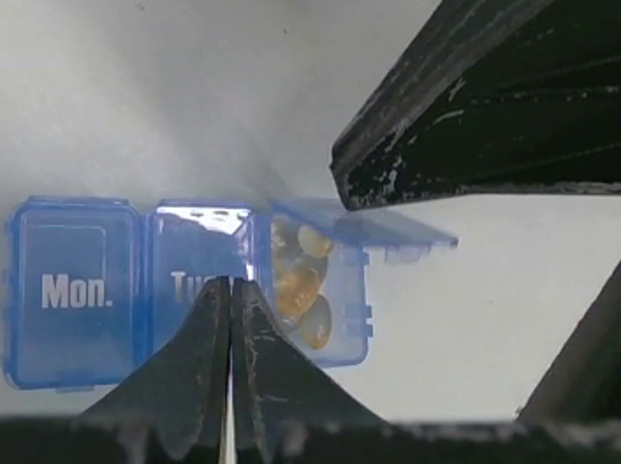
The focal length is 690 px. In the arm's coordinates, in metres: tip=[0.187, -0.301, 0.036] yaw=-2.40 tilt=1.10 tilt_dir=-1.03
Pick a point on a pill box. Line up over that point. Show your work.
Pill box: at (104, 276)
Where the gripper would land: (219, 276)
Gap right in the image ≈ -0.025 m
Gap up in the image ≈ -0.001 m
Image right, in the arm's axes = (cos(yaw), sin(yaw)) = (cos(-2.40), sin(-2.40)) = (-0.737, -0.675)
Image up, in the arm's axes = (-sin(yaw), cos(yaw)) = (0.675, -0.737)
Move = gap right * image right + gap up * image up = -0.025 * (-0.737, -0.675) + (-0.001) * (0.675, -0.737) = (0.018, 0.018) m
Goal = tip + move = (0.187, -0.301) + (0.018, 0.018) = (0.205, -0.283) m
Length of the move = sqrt(0.018^2 + 0.018^2) = 0.025 m
Lined up before moving (within 0.02 m)? 0.025 >= 0.02, so no
